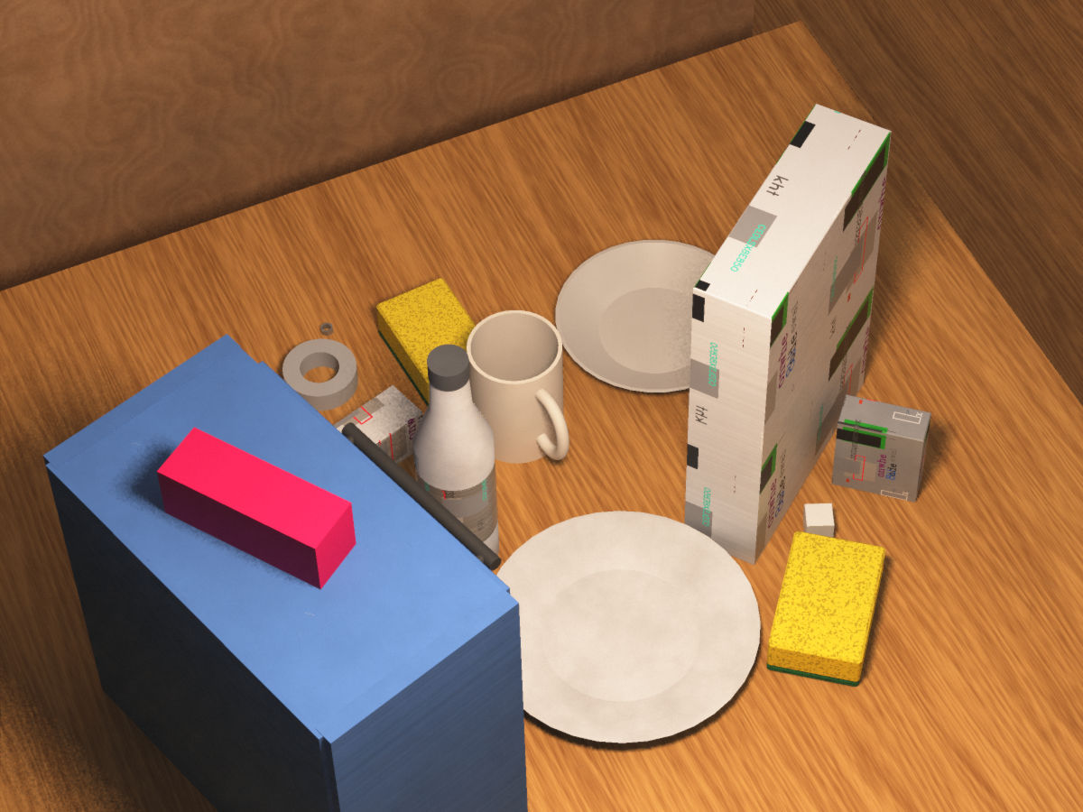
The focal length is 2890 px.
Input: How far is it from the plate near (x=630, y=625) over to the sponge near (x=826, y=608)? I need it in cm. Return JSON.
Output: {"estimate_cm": 15}
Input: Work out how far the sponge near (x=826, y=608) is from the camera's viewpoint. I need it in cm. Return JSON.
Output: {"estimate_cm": 216}
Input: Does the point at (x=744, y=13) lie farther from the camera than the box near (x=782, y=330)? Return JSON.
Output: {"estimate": true}
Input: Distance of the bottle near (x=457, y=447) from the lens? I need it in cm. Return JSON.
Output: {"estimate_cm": 210}
